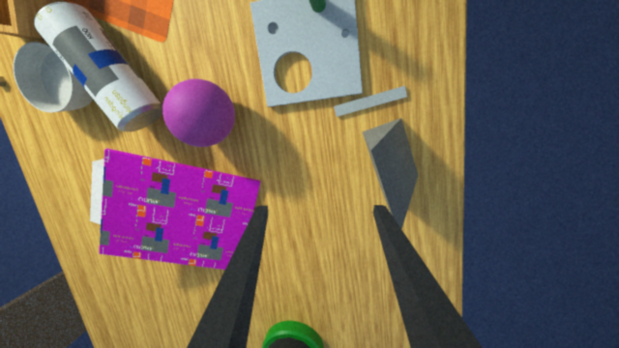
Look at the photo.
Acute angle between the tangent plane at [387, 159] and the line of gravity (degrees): 20
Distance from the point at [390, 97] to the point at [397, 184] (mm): 111
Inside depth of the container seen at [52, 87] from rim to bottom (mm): 26
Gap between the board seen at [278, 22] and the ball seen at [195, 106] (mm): 36
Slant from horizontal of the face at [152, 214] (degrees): 18
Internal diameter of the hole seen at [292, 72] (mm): 43
